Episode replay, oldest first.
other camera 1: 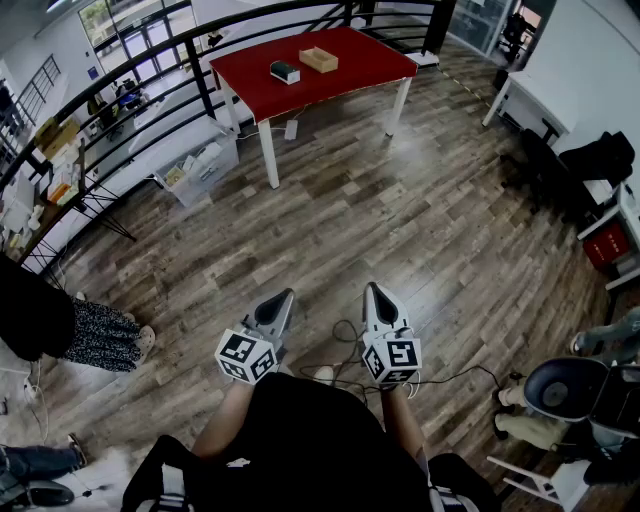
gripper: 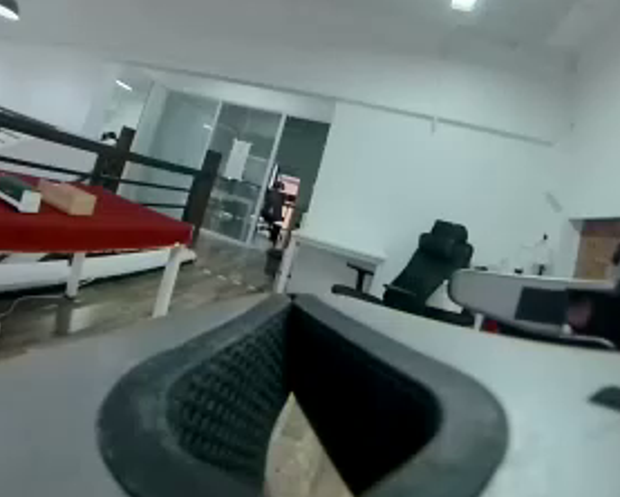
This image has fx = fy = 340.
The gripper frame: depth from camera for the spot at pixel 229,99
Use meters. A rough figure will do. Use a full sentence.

The spot at pixel 229,99 has a depth from the camera of 5.2 m.

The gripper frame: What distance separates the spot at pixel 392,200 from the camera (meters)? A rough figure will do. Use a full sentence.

From where the picture was taken, the spot at pixel 392,200 is about 3.4 m away.

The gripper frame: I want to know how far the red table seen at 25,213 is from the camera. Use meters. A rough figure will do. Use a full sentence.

The red table seen at 25,213 sits 0.9 m from the camera.

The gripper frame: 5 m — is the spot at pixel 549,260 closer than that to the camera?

yes

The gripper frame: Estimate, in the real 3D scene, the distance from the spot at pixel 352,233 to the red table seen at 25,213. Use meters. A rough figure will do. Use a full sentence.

As the crow flies, the spot at pixel 352,233 to the red table seen at 25,213 is 2.9 m.

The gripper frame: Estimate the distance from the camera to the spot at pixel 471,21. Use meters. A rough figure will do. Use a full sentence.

The spot at pixel 471,21 lies at roughly 2.9 m from the camera.

